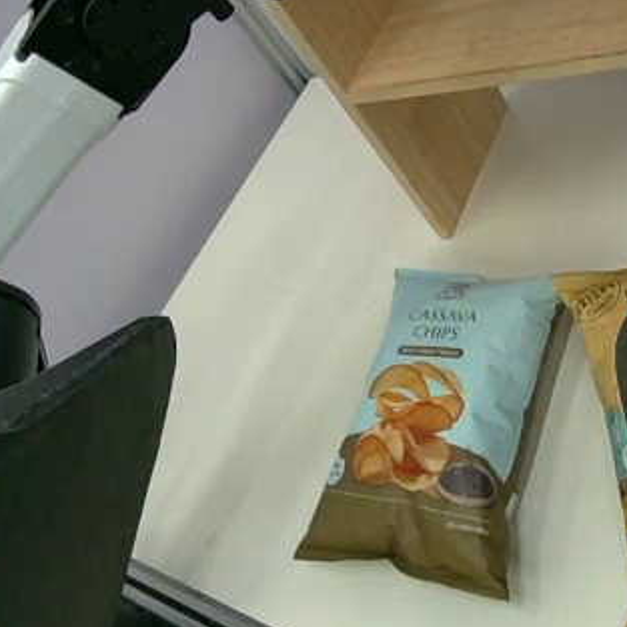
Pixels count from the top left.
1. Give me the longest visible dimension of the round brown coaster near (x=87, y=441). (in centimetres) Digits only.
Round brown coaster not visible.
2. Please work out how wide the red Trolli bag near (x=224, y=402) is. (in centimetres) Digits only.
Not found.
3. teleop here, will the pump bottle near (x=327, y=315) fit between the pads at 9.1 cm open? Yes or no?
Not visible.
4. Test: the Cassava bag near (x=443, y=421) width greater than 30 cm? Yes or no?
No.
